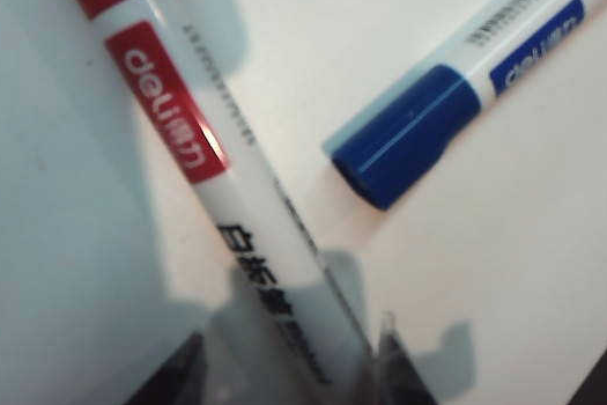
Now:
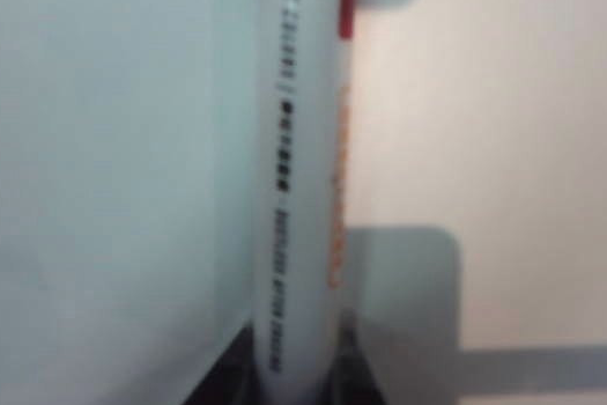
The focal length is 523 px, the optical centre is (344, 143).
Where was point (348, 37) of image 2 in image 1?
moved
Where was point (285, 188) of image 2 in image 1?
moved
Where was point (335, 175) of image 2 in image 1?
moved
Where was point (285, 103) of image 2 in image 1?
moved
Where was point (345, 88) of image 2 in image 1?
moved
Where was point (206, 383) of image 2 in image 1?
on the gripper
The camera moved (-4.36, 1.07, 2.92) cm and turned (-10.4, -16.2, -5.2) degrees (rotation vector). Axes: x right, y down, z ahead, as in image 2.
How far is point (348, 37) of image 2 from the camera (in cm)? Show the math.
In image 1: it moved, so can't triangulate
Depth by eye ≈ 7.7 cm
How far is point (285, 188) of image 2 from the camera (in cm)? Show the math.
In image 1: it moved, so can't triangulate
Depth by eye ≈ 7.9 cm
